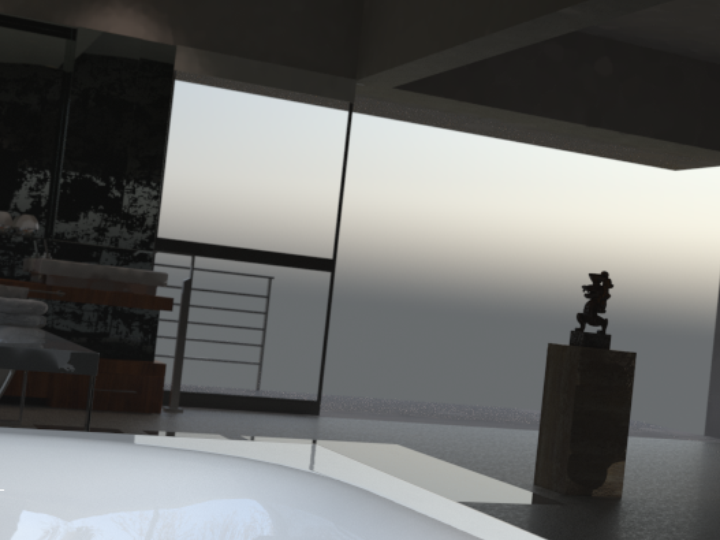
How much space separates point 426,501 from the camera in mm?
1743

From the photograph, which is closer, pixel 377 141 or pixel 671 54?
pixel 377 141

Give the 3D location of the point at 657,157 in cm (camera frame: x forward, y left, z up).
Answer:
(400, -100, 37)

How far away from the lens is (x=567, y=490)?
3886 millimetres

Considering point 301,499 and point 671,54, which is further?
point 671,54

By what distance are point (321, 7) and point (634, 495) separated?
1.88 metres

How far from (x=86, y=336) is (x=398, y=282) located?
0.93 meters

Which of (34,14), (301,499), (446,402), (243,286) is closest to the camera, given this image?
(301,499)

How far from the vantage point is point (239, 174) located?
347 centimetres

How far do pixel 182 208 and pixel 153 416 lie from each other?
1.90 feet

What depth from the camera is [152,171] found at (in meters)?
3.38

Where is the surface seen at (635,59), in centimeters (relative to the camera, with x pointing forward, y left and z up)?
(397, -91, 70)

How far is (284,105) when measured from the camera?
11.5 ft

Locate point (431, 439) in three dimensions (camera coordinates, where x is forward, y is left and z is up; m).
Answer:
(3.70, -0.22, -0.52)

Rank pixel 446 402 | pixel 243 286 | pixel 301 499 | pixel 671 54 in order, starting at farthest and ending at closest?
1. pixel 671 54
2. pixel 446 402
3. pixel 243 286
4. pixel 301 499

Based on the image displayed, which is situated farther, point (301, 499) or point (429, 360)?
point (429, 360)

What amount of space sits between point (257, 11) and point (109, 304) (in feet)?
3.03

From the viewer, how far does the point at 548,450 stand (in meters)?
3.86

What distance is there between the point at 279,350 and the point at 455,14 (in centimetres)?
116

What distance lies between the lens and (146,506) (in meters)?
1.94

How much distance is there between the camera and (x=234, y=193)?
3.46 m

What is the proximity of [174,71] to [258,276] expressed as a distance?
617 mm

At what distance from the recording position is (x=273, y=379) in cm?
351
